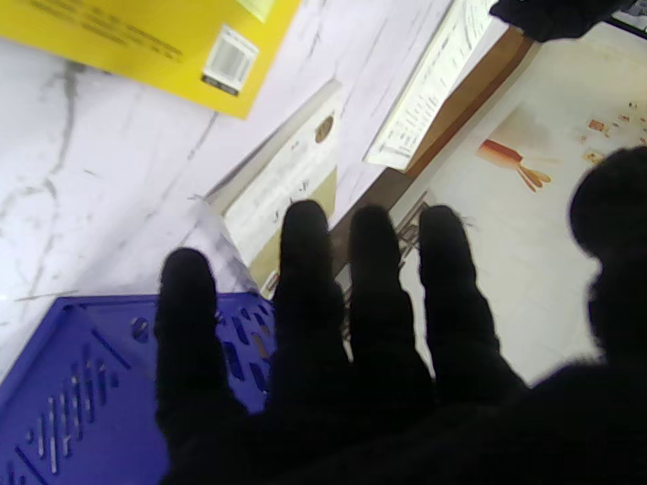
spatial distance the spot at (72, 55) to the spot at (19, 240) (centimeters) ... 8.0
camera-nearest of the spot at (344, 167) and the spot at (19, 240) ... spot at (19, 240)
foreground pick, the spot at (499, 226) vs the spot at (576, 49) ... spot at (499, 226)
camera range to the spot at (72, 55) (centimeters) ... 13.1
the spot at (509, 189)/the spot at (118, 135) farther from lens ... spot at (509, 189)
real distance the spot at (118, 135) to the spot at (509, 189) (centimeters) ... 68.7
